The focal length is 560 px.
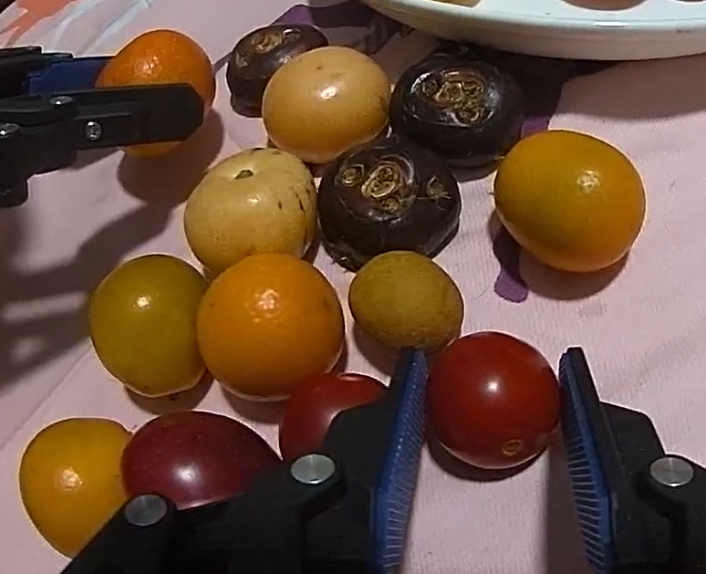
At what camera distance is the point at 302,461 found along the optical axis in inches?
3.44

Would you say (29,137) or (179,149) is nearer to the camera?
(29,137)

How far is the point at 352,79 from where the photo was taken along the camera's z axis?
17.1cm

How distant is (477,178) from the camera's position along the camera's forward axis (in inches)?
6.67

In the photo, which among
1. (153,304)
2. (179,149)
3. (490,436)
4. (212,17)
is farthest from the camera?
(212,17)

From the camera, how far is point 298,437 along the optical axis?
0.117 metres

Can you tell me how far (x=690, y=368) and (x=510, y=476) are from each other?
0.053 m

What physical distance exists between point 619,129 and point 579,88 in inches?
0.88

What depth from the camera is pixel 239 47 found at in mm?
209

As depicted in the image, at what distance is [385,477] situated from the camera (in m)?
0.085

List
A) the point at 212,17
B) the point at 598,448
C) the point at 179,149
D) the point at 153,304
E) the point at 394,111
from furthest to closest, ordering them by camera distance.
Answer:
the point at 212,17 > the point at 179,149 > the point at 394,111 > the point at 153,304 > the point at 598,448

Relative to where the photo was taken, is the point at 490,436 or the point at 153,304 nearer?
the point at 490,436

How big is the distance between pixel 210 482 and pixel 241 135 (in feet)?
0.459

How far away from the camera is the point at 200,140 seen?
0.700ft

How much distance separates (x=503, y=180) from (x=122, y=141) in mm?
114

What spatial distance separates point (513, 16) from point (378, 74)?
1.92 inches

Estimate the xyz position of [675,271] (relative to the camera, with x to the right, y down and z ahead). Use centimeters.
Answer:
(8.7, -0.3, 13.5)

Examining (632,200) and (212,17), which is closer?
(632,200)

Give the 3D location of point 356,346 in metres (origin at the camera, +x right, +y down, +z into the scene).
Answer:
(0.001, 0.016, 0.151)

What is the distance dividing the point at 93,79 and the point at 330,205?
120 millimetres

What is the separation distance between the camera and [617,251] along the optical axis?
127 mm

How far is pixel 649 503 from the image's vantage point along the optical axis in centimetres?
7.1

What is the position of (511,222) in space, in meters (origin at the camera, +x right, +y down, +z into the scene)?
(0.040, -0.017, 0.140)
